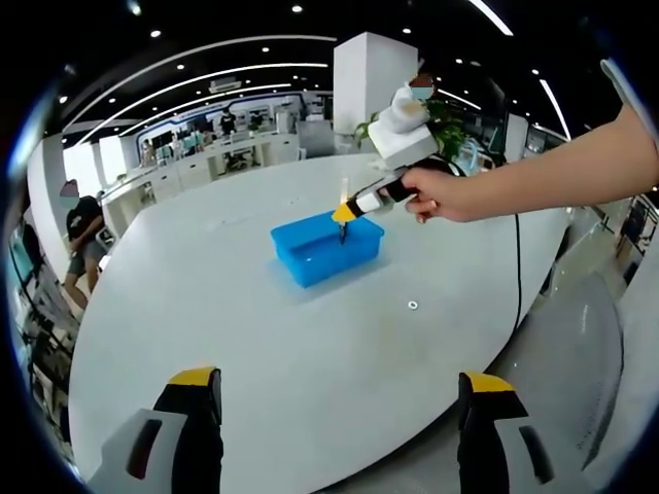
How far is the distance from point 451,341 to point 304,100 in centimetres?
631.5

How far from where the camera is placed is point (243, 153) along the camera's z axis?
3989 mm

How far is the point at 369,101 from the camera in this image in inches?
88.01

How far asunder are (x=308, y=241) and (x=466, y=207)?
0.979 ft

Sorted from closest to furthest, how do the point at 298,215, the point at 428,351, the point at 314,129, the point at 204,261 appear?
the point at 428,351 < the point at 204,261 < the point at 298,215 < the point at 314,129

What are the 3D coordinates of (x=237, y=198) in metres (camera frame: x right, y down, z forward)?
(-0.359, -0.235, 0.664)

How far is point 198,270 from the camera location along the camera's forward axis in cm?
37.4

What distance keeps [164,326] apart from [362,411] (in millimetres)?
329

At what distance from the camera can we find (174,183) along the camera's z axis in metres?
1.815

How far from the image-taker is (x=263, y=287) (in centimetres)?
34.0

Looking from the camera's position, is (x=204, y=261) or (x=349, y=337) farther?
(x=204, y=261)

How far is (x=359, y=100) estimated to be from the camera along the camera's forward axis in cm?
228.3

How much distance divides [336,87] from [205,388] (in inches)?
146.14

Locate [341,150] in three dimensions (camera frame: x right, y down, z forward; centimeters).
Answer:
(-0.3, -146.6, 248.8)

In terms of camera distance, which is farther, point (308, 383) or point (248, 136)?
point (248, 136)

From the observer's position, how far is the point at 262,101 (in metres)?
4.089

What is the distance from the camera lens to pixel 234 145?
219.3 cm
